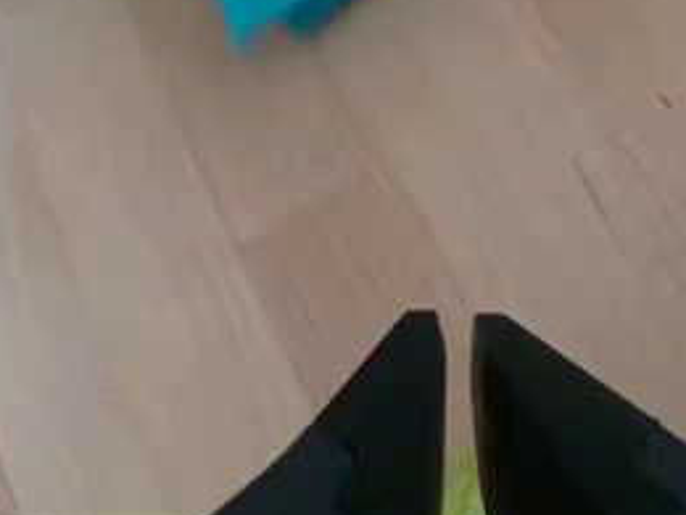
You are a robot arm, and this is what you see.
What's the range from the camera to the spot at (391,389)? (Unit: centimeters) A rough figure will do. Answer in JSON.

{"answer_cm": 8}

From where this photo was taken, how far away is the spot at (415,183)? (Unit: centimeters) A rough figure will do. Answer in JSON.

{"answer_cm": 20}

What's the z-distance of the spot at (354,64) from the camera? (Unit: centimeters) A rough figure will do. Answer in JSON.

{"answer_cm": 21}

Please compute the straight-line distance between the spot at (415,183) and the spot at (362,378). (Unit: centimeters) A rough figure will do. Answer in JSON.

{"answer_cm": 12}

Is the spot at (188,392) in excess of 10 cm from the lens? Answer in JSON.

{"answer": true}

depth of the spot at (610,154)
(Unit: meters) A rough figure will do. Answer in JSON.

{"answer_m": 0.19}

